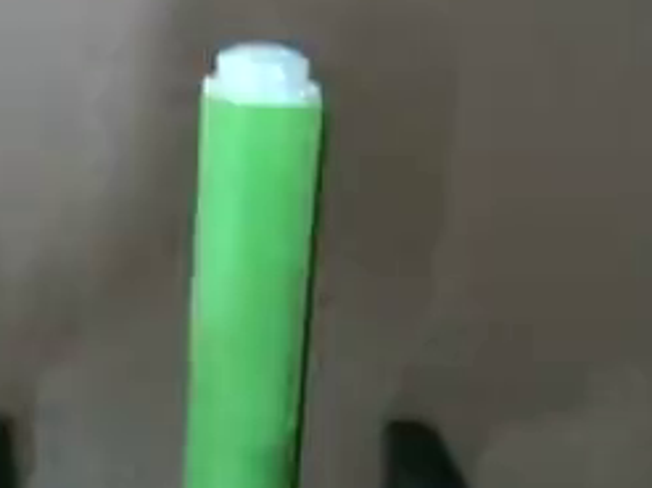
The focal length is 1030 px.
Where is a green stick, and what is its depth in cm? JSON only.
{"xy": [260, 135], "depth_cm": 13.2}
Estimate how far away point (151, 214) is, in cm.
14.0
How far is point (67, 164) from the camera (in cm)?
13.9
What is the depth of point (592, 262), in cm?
14.0
